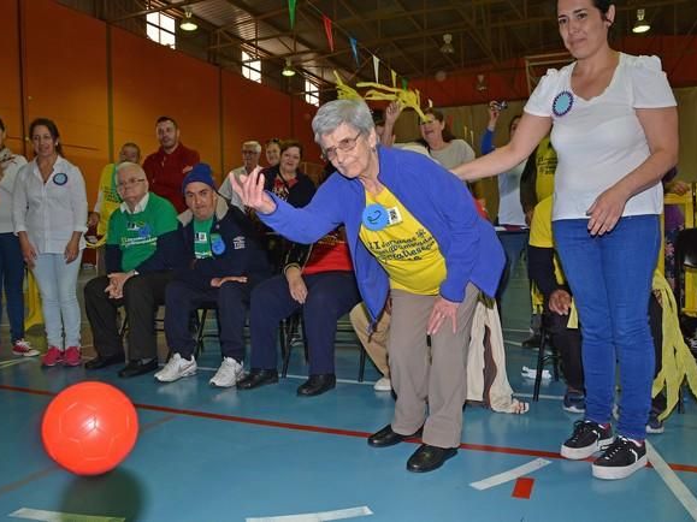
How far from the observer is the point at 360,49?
59.6 feet

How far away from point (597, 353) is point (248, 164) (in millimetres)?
4654

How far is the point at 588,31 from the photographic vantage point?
2102mm

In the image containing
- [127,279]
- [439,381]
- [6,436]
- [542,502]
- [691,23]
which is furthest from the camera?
[691,23]

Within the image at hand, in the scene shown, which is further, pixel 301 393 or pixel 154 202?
pixel 154 202

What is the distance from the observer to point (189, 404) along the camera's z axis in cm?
339

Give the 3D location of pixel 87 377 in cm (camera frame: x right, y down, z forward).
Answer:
(-177, 79, 410)

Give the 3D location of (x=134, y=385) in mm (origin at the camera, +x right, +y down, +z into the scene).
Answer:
(-1369, 796, 3864)

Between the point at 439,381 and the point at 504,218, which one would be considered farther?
the point at 504,218

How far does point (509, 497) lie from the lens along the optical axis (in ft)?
6.86

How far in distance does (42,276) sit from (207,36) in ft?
48.5

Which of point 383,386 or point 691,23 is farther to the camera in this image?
point 691,23

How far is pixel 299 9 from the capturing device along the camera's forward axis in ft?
48.0

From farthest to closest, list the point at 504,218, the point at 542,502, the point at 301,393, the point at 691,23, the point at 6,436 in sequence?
the point at 691,23 > the point at 504,218 > the point at 301,393 > the point at 6,436 > the point at 542,502

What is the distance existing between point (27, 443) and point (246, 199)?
1.72m

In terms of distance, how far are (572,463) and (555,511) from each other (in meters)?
0.46

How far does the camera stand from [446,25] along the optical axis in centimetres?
1699

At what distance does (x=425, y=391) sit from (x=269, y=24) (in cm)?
1618

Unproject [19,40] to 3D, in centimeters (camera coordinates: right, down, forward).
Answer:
(-648, -435, 1190)

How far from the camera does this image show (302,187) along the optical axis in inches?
172

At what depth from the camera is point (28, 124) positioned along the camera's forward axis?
39.5ft

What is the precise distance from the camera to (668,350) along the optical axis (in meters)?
2.76

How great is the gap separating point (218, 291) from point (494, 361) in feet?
6.20
